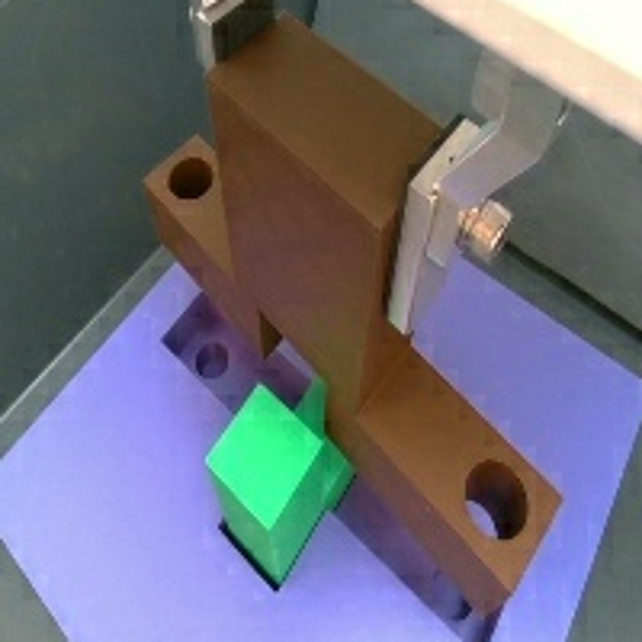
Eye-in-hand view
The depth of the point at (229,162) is 5.7 inches.
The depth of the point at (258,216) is 5.8 inches.
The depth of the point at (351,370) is 6.1 inches.
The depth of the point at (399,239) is 4.7 inches.
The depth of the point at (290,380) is 10.4 inches.
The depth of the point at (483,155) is 3.9 inches.
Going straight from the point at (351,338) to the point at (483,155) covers 2.3 inches.
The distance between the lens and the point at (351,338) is 5.7 inches.
